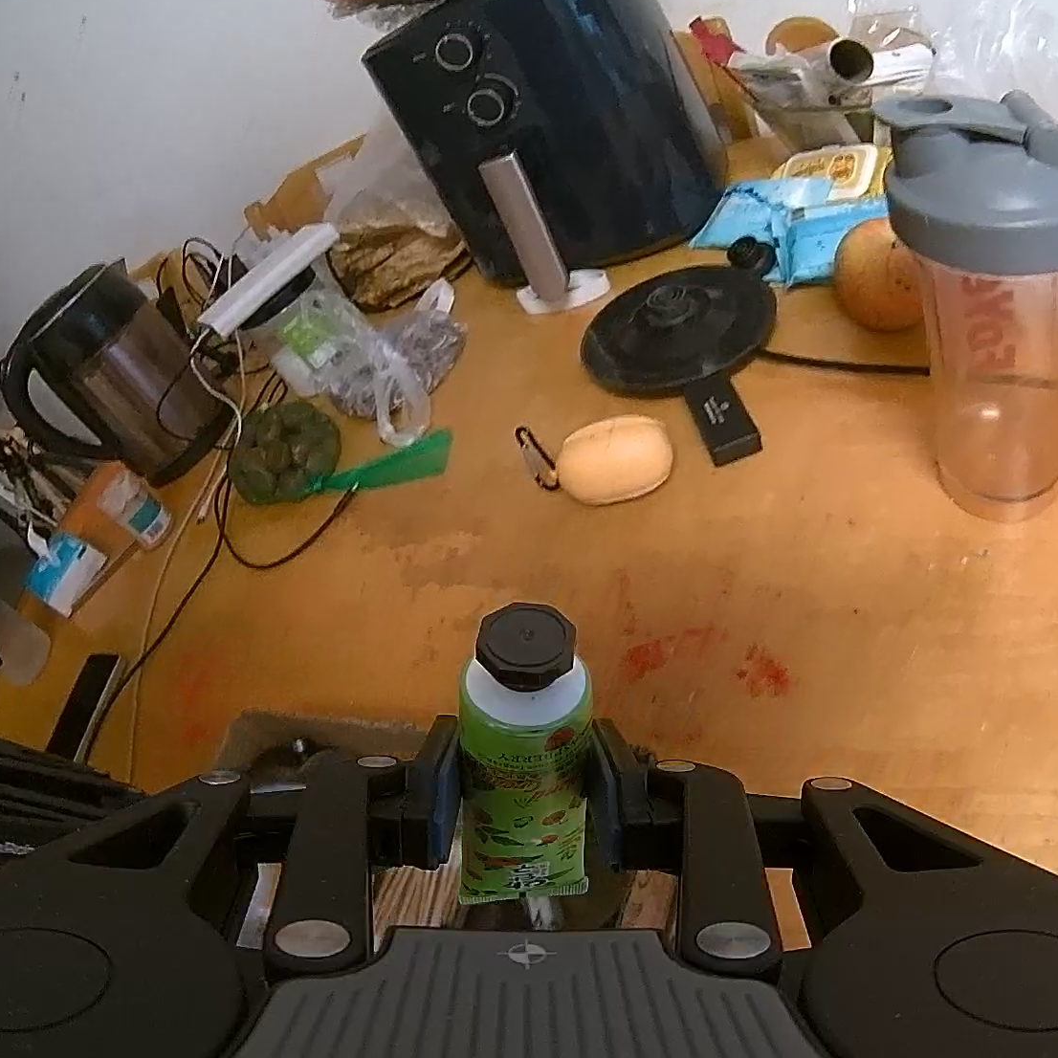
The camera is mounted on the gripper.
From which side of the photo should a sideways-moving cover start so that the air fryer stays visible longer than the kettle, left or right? Left
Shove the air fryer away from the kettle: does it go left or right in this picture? Right
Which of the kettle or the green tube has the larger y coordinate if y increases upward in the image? The kettle
